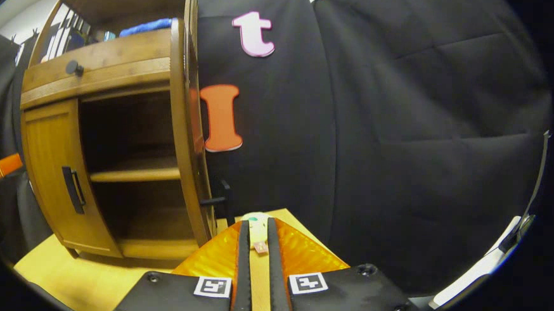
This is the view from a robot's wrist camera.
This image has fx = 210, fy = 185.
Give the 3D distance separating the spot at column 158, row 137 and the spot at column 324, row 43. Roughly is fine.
roughly 103 cm
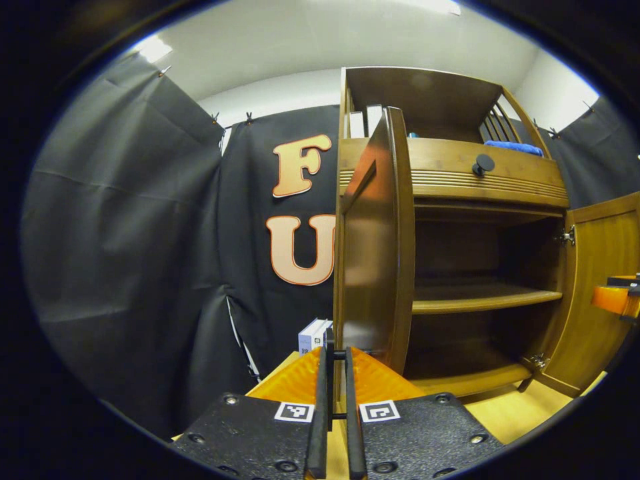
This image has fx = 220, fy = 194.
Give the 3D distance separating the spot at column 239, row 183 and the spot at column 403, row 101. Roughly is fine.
roughly 79 cm
